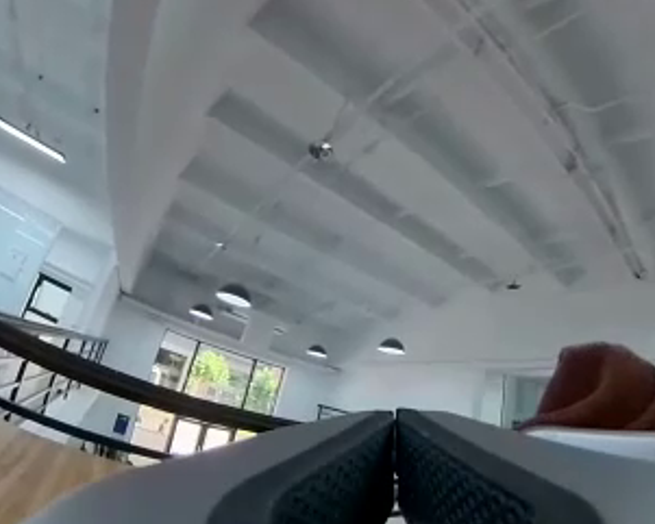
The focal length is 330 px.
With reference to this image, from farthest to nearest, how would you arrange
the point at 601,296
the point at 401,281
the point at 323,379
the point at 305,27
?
the point at 323,379 → the point at 401,281 → the point at 601,296 → the point at 305,27

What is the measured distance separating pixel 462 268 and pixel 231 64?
14.404 feet

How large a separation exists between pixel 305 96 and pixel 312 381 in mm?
7811

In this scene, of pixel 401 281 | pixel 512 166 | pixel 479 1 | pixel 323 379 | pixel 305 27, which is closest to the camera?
pixel 479 1

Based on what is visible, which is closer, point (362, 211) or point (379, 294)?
point (362, 211)

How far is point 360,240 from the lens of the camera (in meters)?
5.44

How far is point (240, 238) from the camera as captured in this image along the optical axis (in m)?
6.13

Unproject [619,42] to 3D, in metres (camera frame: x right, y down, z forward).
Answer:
(1.969, -1.574, 1.480)

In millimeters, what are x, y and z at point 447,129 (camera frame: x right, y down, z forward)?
(1148, -1324, 2967)

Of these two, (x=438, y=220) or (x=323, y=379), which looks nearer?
(x=438, y=220)

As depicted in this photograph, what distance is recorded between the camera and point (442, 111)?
2.79m

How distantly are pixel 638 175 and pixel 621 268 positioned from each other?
2.35m

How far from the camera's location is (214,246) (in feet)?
21.49

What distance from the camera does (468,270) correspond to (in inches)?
204.93

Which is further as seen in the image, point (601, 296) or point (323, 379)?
point (323, 379)

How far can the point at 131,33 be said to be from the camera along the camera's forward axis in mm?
1181

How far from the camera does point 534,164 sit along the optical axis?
2.91m

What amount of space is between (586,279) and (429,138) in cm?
389.7

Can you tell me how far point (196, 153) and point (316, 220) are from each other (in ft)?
6.75

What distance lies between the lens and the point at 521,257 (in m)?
4.57

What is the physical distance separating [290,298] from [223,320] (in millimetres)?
1870

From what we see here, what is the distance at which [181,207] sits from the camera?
230.70 inches

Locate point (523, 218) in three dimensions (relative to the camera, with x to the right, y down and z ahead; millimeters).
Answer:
(2509, -565, 3761)
